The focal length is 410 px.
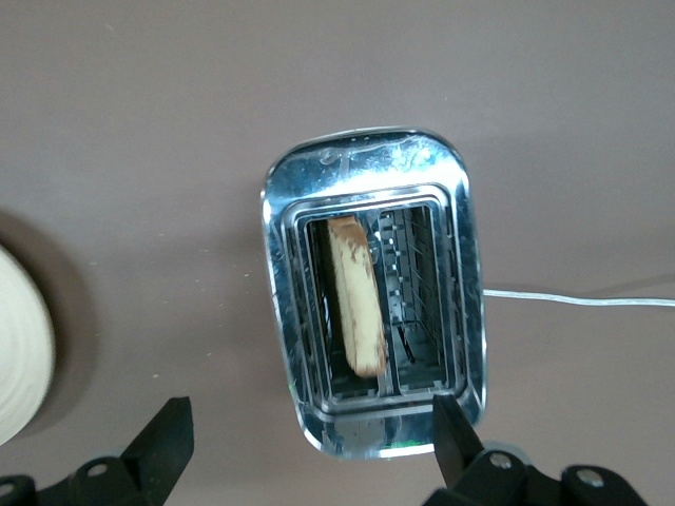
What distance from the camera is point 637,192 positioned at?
1.505 feet

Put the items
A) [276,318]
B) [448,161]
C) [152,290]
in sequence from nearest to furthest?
1. [448,161]
2. [276,318]
3. [152,290]

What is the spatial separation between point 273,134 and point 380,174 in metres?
0.215

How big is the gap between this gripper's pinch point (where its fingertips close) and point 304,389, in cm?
15.7

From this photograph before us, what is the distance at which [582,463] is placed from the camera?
517mm

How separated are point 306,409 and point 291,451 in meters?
0.244

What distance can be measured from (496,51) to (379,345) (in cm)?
36.0

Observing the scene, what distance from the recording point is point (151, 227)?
0.471m

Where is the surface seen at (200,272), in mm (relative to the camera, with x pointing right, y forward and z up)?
(-164, 480, -21)

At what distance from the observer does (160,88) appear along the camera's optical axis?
0.445 metres

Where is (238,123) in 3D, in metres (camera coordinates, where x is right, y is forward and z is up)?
(-0.112, 0.451, 0.145)

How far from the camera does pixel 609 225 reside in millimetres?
465

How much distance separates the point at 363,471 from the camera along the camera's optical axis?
0.523m

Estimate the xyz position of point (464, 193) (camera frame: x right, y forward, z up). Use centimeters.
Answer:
(8.7, 28.6, 4.3)

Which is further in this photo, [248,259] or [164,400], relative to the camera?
[164,400]

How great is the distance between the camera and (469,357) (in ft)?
1.013

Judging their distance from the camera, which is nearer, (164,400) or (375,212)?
(375,212)

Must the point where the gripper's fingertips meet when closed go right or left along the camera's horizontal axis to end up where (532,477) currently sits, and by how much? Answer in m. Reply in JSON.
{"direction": "right", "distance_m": 0.059}

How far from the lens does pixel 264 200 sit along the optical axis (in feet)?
0.945

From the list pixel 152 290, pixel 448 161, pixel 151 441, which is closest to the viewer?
pixel 151 441

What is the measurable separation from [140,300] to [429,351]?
342 mm

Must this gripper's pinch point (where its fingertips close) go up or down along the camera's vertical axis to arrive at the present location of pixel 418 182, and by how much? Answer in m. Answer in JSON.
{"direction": "up", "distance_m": 0.109}

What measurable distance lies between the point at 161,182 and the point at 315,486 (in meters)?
0.425

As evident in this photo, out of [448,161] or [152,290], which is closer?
[448,161]

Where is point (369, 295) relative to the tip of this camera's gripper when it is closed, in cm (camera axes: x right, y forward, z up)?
(2.9, 8.8, 3.5)

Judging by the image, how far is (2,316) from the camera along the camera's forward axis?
46.7 centimetres

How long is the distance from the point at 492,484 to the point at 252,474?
1.673ft
